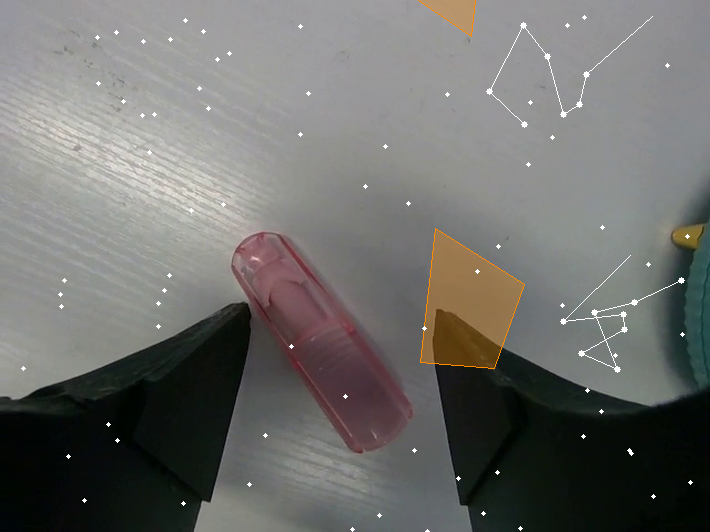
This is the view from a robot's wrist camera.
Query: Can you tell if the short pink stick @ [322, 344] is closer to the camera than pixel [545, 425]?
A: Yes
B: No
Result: B
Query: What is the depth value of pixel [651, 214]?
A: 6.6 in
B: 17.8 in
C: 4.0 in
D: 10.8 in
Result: A
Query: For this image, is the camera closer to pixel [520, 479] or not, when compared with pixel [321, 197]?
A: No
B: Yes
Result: B
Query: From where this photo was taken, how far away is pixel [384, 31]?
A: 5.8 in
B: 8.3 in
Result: A
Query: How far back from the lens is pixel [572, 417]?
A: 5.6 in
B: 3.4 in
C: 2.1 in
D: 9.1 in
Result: C
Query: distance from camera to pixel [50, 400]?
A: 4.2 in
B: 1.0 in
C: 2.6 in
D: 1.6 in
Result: C
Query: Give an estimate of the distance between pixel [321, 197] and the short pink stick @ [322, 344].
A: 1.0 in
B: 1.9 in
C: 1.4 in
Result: B
